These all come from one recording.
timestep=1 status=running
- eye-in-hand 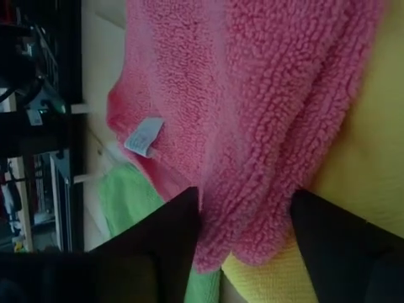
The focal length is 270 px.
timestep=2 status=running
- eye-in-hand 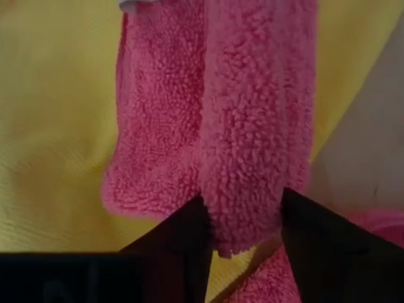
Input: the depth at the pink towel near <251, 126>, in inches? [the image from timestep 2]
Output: 3.6 inches
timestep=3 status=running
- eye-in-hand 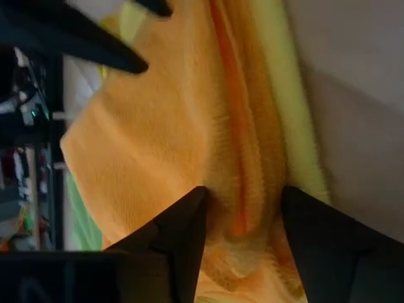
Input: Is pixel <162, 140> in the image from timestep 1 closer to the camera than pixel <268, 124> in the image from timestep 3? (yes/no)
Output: No
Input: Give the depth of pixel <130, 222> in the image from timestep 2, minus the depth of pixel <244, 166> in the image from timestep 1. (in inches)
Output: 1.8 inches
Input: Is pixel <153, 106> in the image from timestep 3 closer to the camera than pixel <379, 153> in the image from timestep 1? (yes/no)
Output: No
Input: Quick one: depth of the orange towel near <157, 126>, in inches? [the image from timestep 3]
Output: 6.3 inches
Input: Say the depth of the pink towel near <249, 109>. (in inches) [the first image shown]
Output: 3.5 inches
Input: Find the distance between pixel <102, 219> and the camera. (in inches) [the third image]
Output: 7.6 inches
